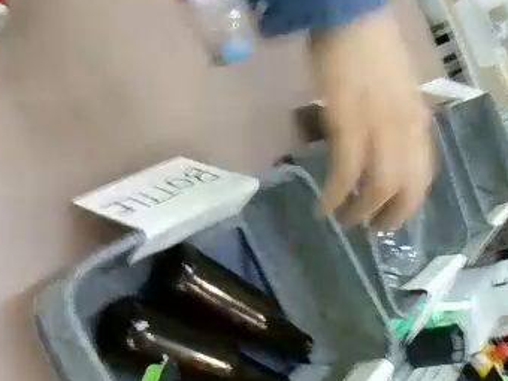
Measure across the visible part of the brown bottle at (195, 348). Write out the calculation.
Real size ~ 4.3 cm
Edge pixels: (183, 379), (202, 331)
Apparent size = sqrt((202 - 183)**2 + (379 - 331)**2) = 52 px
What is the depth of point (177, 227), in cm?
41.2
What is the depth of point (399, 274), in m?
0.747
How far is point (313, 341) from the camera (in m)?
0.563
